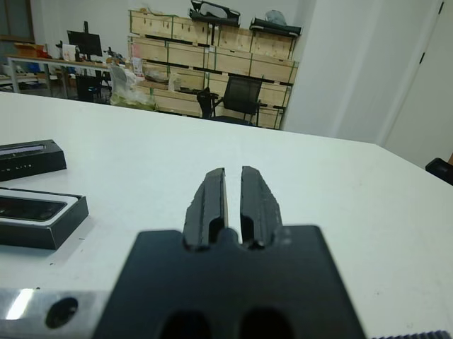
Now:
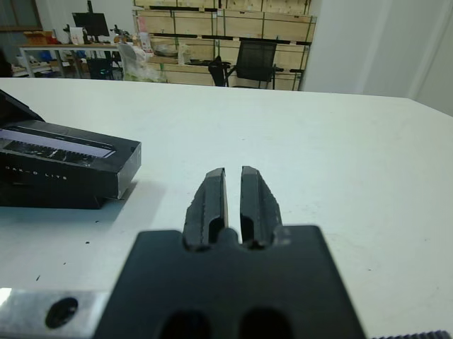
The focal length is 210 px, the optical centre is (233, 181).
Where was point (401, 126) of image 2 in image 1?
[367, 171]
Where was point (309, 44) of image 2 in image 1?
[291, 85]
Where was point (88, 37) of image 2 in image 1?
[81, 55]
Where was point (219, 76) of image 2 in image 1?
[206, 105]
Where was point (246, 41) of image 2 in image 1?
[234, 77]
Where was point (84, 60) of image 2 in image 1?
[73, 75]
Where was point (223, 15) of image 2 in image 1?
[214, 52]
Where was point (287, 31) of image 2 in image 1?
[272, 72]
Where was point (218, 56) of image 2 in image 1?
[207, 87]
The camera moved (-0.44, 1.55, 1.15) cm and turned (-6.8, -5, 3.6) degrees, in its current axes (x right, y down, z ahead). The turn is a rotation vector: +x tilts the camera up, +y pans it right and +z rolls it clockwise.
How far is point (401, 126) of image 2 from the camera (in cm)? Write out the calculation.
Match in image 1: (367, 171)
Lens distortion: small
Corrected for the turn = (367, 171) rotated by (6.8, 5, -3.6) degrees = (395, 135)
Disparity in y = 135 - 126 = 9 px, too small to triangulate
Depth by eye ≈ 39.5 cm
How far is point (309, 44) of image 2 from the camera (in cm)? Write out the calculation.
Match in image 1: (291, 85)
Lens distortion: small
Corrected for the turn = (291, 85) rotated by (6.8, 5, -3.6) degrees = (308, 45)
Disparity in x = 308 - 309 = -1 px, too small to triangulate
Depth by eye ≈ 233.1 cm
